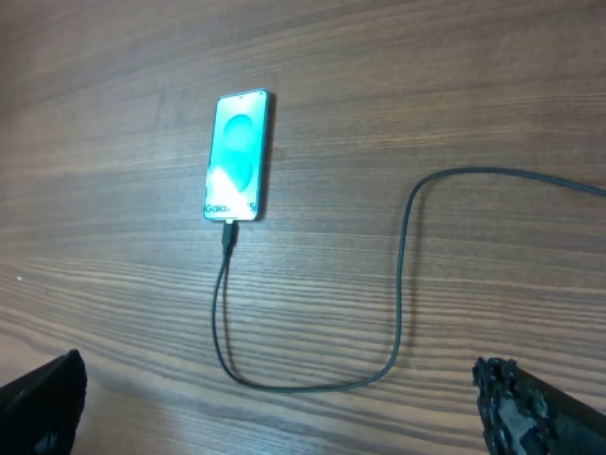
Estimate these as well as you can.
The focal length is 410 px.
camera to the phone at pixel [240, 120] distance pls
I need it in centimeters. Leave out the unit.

45.4

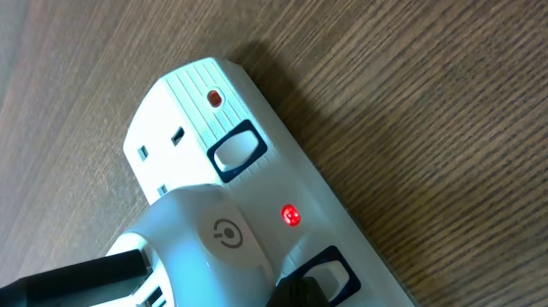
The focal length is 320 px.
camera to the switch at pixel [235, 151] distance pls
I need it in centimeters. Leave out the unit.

11.4

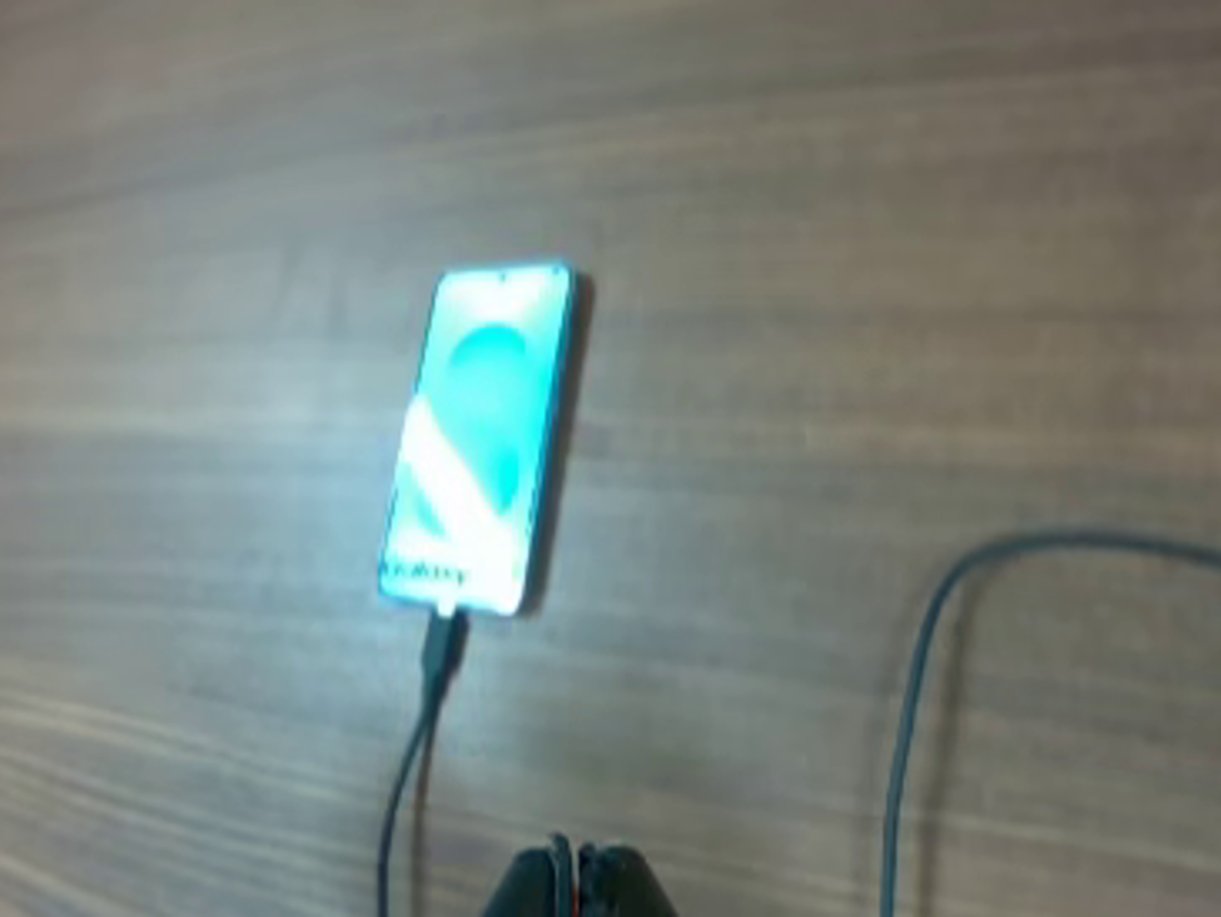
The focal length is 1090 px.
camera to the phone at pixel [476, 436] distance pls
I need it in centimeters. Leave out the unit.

44.6

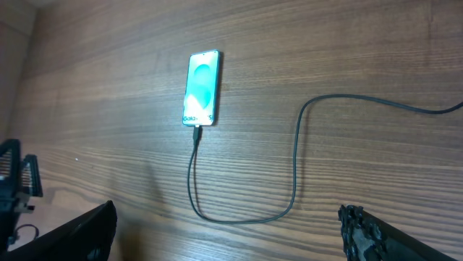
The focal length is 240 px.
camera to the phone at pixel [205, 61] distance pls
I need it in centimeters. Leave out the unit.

45.3

